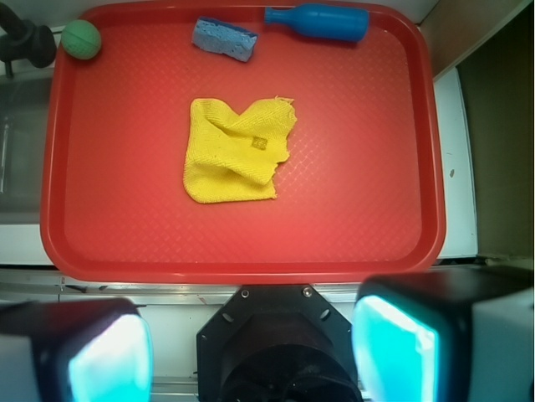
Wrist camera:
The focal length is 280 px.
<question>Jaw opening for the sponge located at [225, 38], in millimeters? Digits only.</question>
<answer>33</answer>
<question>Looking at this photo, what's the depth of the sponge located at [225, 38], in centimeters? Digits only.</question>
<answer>29</answer>
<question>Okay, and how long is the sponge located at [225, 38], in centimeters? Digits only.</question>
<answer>7</answer>
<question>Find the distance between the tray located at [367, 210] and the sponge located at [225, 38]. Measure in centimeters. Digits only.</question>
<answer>24</answer>
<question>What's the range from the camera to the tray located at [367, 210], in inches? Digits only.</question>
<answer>12</answer>
